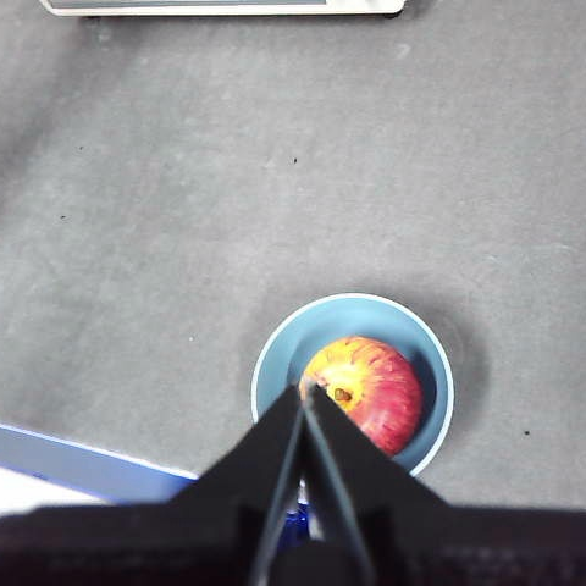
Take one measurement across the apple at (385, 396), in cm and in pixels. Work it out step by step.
Actual size: about 7.0 cm
Endpoints: (327, 344), (418, 426)
Size in pixels = sqrt((418 - 327)^2 + (426 - 344)^2) = 122 px
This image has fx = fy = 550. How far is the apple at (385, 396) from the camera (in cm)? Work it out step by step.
Depth = focal length * actual size / size in pixels = 550 * 7.0 / 122 = 31.6 cm
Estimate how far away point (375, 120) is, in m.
0.447
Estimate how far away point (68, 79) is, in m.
0.552
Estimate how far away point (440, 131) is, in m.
0.429
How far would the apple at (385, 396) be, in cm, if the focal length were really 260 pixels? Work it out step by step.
Depth = focal length * actual size / size in pixels = 260 * 7.0 / 122 = 14.9 cm
